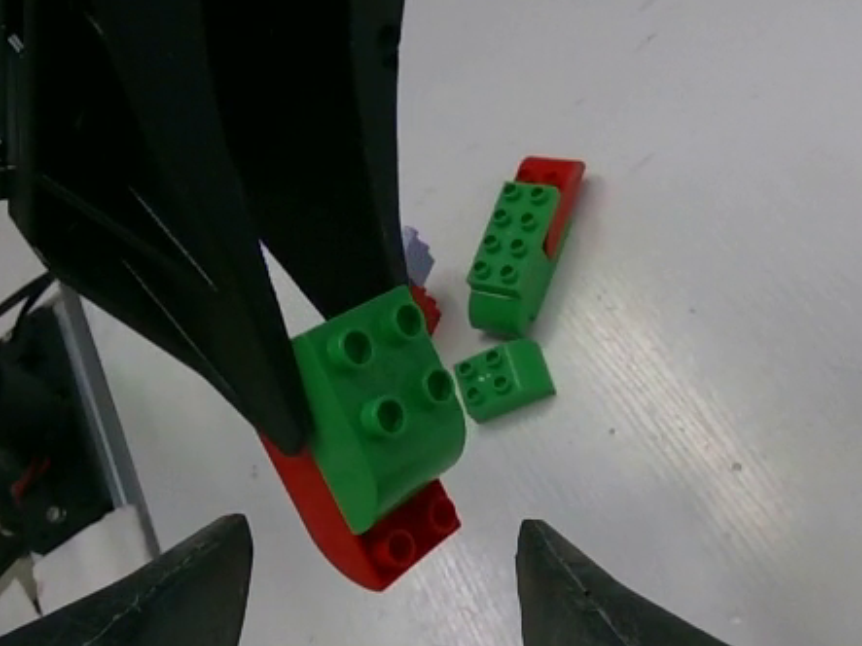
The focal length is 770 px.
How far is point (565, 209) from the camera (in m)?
0.425
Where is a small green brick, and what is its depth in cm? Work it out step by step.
Pixel: (502, 378)
Endpoints: (491, 348), (515, 408)
Apparent size = √((515 - 491)² + (408 - 348)²) = 65 px
Actual size ≈ 3.5 cm
Depth = focal length · actual size / apparent size = 770 · 3.5 / 65 = 41.5 cm
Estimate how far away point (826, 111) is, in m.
0.395
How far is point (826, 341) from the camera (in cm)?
36.4
